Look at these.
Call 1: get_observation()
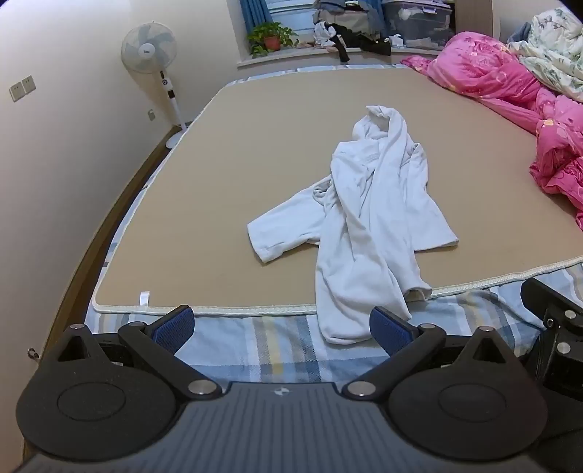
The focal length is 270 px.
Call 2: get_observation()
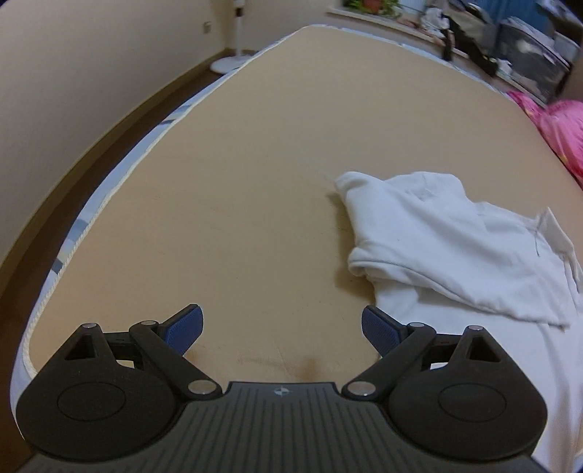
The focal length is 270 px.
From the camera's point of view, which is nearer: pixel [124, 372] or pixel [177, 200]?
pixel [124, 372]

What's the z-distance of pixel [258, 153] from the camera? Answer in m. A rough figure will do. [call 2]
0.36

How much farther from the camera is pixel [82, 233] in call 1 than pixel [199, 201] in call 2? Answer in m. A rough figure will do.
0.93

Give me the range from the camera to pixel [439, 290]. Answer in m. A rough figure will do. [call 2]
0.23

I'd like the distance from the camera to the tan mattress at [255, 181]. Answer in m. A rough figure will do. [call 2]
0.33

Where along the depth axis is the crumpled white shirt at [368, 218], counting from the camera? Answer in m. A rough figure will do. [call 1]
0.40

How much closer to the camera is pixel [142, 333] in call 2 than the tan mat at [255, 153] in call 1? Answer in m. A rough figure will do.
0.60

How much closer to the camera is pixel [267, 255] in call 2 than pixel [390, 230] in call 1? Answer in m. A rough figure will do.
0.11

